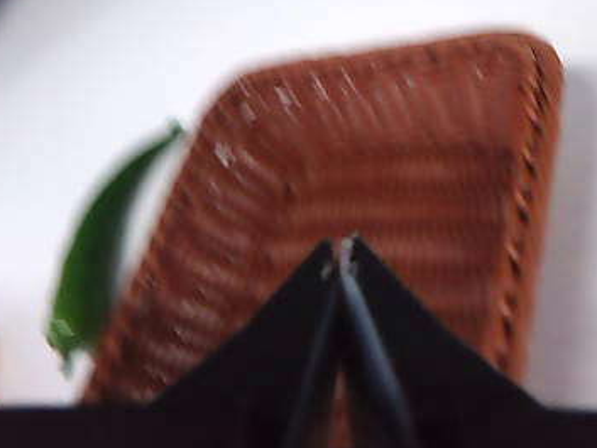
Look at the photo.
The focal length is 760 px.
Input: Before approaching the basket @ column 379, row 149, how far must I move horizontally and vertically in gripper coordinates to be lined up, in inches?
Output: right by 0.8 in / down by 3.7 in
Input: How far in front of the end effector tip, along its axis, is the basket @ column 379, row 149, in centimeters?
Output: 26.9 cm
